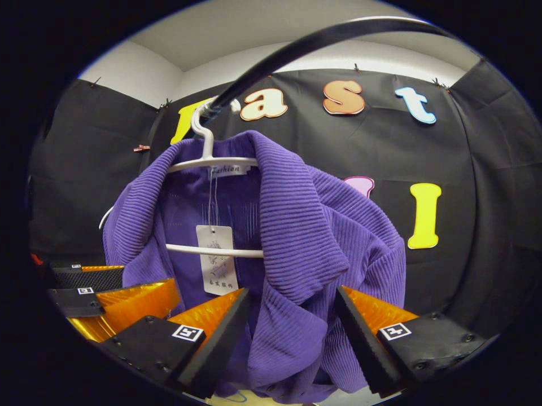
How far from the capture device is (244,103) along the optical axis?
779 mm

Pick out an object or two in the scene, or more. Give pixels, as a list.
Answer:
- paper tag [217, 264]
- hanger [211, 163]

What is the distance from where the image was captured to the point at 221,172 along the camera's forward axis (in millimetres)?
166

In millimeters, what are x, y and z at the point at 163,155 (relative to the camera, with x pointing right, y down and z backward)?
(-109, -53, -153)

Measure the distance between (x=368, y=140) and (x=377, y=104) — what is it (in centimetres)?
25.4

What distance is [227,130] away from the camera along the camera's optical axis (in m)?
0.767

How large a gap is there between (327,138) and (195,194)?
0.615 metres

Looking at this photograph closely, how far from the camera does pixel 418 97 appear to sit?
0.546 meters

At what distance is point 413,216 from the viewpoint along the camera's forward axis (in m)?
0.503

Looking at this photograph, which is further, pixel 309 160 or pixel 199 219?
pixel 309 160

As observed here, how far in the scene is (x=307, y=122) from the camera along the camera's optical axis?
26.47 inches

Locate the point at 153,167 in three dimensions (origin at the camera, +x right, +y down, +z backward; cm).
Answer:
(-11.6, -4.0, -14.7)

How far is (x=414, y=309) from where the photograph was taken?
41.7 cm

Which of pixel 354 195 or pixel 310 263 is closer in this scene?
pixel 310 263

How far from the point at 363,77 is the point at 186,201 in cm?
106.0

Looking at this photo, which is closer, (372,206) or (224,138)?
(372,206)

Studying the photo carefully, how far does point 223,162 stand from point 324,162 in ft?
1.770

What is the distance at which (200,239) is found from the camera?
0.165 metres
